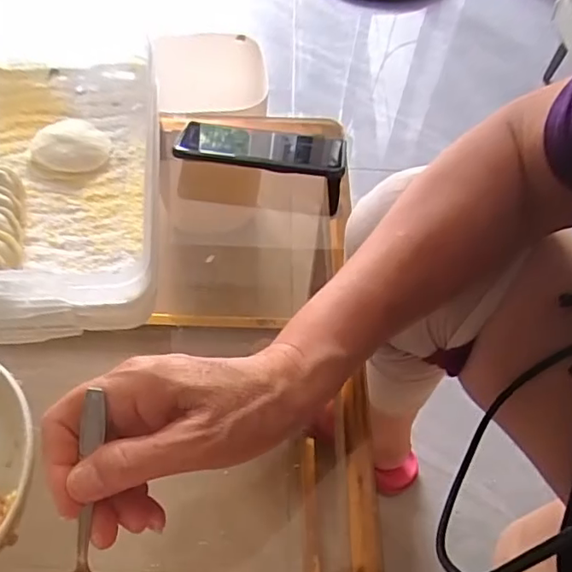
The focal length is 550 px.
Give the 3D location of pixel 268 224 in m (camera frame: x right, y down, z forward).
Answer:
(-0.034, -0.108, 1.037)

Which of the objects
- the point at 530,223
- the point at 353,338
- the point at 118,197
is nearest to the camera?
the point at 353,338

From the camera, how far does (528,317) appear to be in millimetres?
415

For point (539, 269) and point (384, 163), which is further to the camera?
point (384, 163)

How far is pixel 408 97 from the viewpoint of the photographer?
5.290ft

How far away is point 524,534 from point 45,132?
0.66m

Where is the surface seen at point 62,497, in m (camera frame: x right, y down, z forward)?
(-0.095, 0.090, 0.217)

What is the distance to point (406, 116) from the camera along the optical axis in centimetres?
154.1

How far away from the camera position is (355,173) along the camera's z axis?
125.6 cm

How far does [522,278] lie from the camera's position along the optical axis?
0.41m

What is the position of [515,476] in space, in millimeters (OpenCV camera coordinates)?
(337, 283, 795)

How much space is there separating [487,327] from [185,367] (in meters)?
0.26

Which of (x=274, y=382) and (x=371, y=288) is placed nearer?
(x=274, y=382)

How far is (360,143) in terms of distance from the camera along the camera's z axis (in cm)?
139.7

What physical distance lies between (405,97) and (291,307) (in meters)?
0.75

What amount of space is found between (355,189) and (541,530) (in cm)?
84.1

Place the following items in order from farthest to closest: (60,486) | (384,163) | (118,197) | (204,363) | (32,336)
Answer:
(384,163) > (118,197) > (32,336) > (204,363) > (60,486)

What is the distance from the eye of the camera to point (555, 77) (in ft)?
4.88

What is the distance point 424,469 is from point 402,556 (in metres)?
0.13

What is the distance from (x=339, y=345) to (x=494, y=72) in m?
1.49

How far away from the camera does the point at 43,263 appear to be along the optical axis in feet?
1.40

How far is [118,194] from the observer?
0.48 metres

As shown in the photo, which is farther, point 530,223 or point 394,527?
point 394,527
